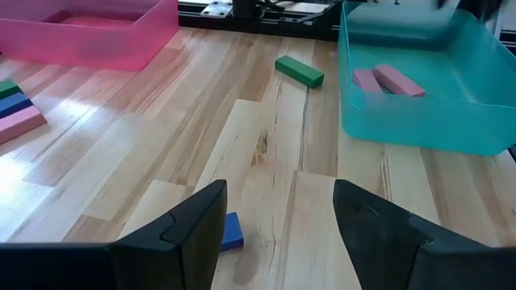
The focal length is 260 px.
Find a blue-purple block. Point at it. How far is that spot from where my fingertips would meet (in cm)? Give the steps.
Where the fingertips would meet: pixel (283, 193), depth ~ 11.0 cm
Blue-purple block: pixel (231, 232), depth ~ 20.7 cm
Ahead = object depth - fingertip depth = 20.7 - 11.0 = 9.7 cm
Right of the fingertips ~ -3.2 cm
Down from the fingertips ~ 4.8 cm
Distance = sqrt(ahead**2 + right**2 + down**2) = sqrt(9.7**2 + (-3.2)**2 + 4.8**2) = 11.3 cm
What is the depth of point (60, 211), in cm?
23.3
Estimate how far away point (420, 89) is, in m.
0.340
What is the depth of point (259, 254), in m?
0.208
